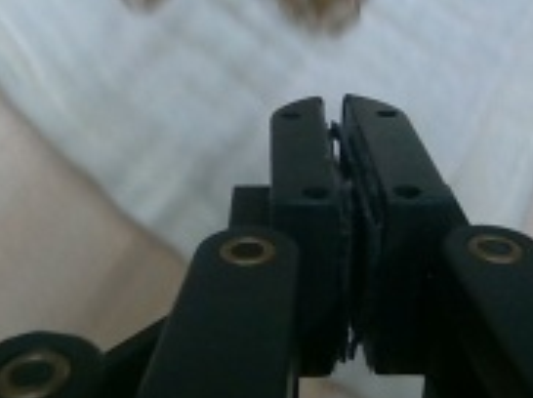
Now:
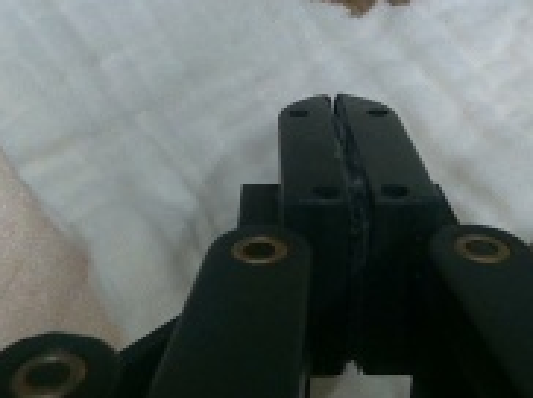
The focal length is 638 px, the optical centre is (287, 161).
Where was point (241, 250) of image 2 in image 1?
on the gripper
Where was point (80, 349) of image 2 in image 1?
on the gripper
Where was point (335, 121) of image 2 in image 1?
on the gripper
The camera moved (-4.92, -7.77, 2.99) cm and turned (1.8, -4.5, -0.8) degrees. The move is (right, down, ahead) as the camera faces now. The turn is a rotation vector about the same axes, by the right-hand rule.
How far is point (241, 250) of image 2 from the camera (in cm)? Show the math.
Same point in image 1: it moves with the camera, so can't triangulate
Estimated depth ≈ 7.5 cm
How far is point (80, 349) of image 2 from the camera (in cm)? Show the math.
Same point in image 1: it moves with the camera, so can't triangulate
Estimated depth ≈ 6.3 cm
